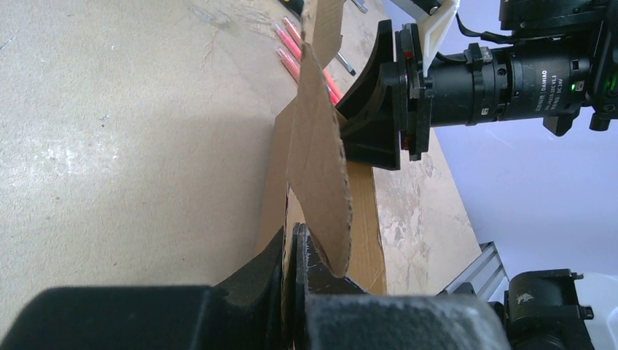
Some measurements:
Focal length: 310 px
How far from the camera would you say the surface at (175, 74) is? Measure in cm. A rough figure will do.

26 cm

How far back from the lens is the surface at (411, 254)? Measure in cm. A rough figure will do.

42 cm

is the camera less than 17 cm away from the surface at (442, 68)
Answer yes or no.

no

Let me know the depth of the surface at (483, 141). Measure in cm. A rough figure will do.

63 cm

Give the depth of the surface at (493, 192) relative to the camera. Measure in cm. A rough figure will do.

63 cm

